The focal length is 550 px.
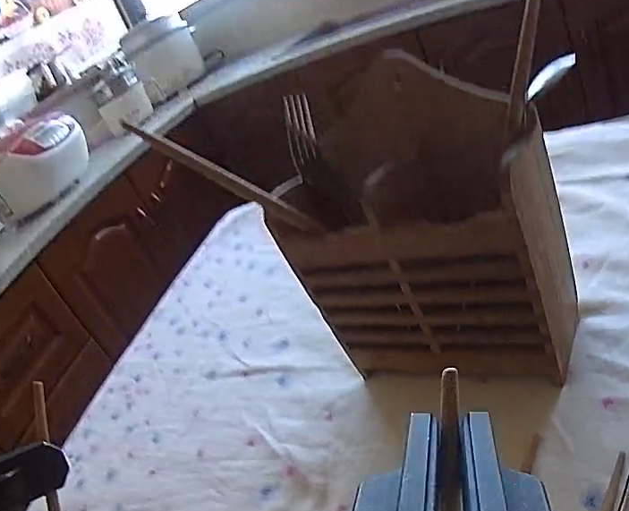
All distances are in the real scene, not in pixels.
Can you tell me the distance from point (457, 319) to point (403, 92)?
0.128m

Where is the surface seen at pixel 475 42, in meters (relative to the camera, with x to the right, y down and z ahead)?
(0.358, -0.509, 1.196)

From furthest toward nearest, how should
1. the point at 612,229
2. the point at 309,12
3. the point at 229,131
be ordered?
the point at 309,12, the point at 229,131, the point at 612,229

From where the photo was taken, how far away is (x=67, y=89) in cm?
181.8

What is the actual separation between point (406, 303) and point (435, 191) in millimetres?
63

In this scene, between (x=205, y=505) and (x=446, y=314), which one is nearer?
(x=446, y=314)

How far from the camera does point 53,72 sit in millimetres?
1777

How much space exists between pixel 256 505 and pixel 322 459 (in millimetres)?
52

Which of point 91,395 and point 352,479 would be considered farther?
point 91,395

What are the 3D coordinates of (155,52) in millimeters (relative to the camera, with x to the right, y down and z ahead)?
(-594, -711, 1820)

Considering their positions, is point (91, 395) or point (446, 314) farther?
point (91, 395)

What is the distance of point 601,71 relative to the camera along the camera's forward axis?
1104 mm

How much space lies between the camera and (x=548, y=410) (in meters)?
0.270

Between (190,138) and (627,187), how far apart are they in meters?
1.363

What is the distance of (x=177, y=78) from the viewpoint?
73.80 inches

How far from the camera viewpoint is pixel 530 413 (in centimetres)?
27.5

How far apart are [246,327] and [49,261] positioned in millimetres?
850

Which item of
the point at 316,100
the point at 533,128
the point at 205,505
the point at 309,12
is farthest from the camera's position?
the point at 309,12

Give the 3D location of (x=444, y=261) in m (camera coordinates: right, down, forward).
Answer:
(0.064, 0.003, 0.267)

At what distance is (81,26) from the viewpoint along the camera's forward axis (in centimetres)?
204.7

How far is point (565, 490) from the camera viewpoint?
22.7cm

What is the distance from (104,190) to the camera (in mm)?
1303

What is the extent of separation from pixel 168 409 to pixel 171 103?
149.8 centimetres
